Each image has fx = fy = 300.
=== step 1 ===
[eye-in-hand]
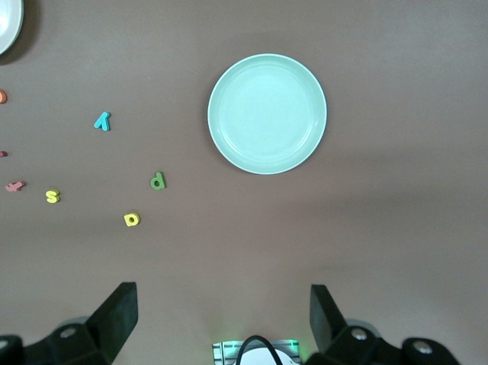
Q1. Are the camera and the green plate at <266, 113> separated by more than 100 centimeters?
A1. no

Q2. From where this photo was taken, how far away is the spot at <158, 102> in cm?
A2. 51.3

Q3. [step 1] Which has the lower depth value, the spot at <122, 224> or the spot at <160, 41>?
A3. spot at <160, 41>

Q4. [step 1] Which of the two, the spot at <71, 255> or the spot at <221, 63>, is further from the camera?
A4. spot at <71, 255>

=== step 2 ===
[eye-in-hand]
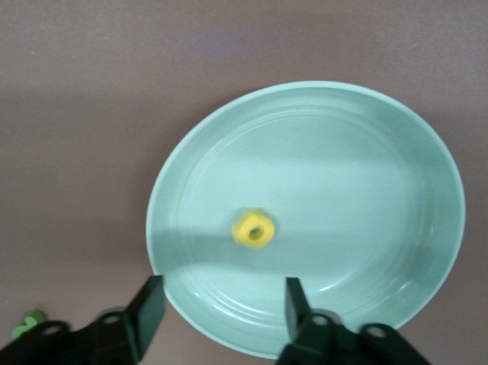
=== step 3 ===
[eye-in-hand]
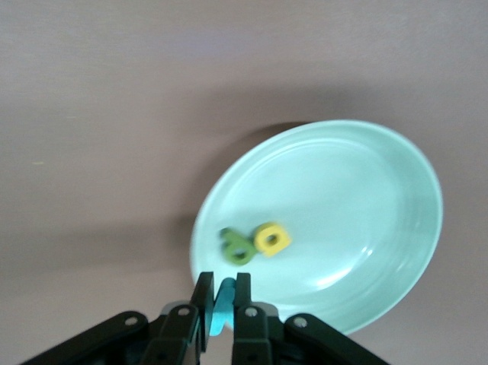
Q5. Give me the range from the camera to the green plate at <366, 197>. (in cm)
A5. 24.3

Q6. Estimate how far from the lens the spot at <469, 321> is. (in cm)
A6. 33.1

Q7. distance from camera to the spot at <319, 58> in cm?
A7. 20.3

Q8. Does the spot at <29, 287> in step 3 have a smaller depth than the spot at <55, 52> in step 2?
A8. no

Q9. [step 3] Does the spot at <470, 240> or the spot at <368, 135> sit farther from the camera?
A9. spot at <470, 240>

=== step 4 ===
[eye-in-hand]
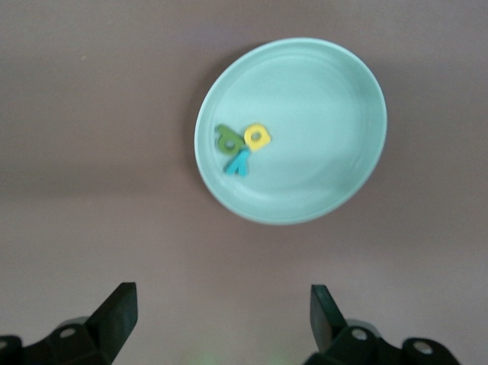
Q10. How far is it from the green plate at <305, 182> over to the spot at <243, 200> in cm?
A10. 7.7

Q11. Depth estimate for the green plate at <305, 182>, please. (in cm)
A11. 35.3

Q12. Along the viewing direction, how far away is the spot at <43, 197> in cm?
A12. 32.8

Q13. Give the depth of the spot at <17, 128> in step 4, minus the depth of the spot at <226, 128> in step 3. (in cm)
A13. 8.0

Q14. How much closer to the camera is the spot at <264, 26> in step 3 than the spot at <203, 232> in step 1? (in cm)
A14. 39.9

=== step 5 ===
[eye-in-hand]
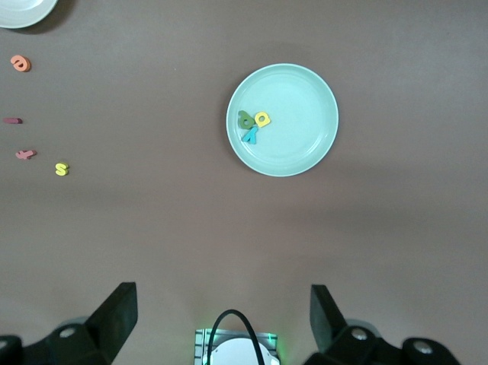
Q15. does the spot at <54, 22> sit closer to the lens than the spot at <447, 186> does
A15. yes

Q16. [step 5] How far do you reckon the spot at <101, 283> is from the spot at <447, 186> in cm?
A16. 76.9

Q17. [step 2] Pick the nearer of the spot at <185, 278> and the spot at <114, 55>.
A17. spot at <114, 55>

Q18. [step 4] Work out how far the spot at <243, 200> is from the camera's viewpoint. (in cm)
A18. 34.2

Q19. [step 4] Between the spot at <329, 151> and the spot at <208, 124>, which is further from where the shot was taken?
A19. spot at <329, 151>

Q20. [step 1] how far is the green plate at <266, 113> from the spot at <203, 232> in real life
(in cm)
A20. 26.1

